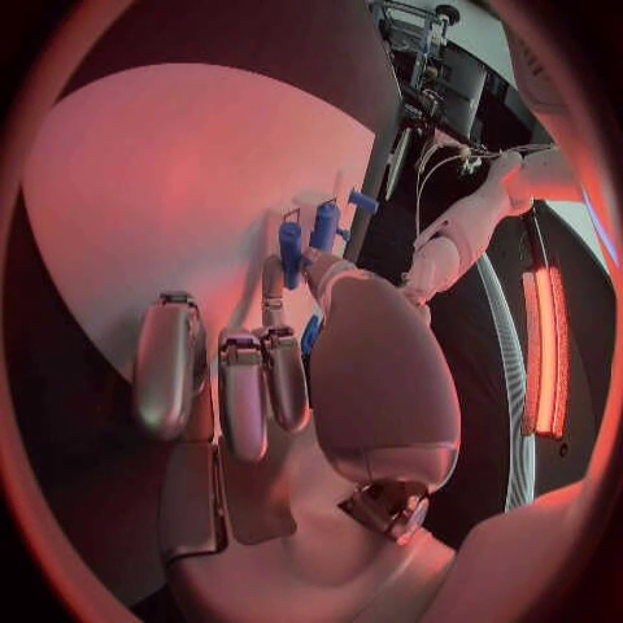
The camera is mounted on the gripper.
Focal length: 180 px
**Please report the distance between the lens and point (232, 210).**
8 cm.

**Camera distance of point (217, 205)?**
7 cm.

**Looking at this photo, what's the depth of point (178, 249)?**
6 cm.

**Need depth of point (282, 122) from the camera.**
8 cm.

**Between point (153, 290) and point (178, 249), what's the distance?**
2 cm.

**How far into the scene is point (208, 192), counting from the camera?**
7 cm.

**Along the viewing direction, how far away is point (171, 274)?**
7 cm.

